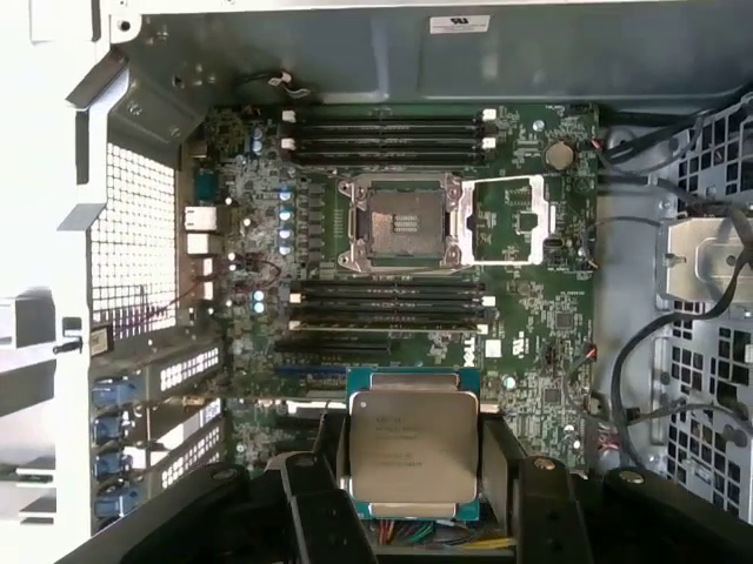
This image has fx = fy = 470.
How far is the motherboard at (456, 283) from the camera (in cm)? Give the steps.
Real size ≈ 28.4 cm
Edge pixels: (223, 282), (591, 285)
Size in the image = √((591 - 223)² + (285 - 282)²) = 368 px
Distance = focal length · real size / size in the image = 470 · 28.4 / 368 = 36.3 cm
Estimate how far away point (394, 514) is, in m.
0.158
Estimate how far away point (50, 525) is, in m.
0.378
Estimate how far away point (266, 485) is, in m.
0.108
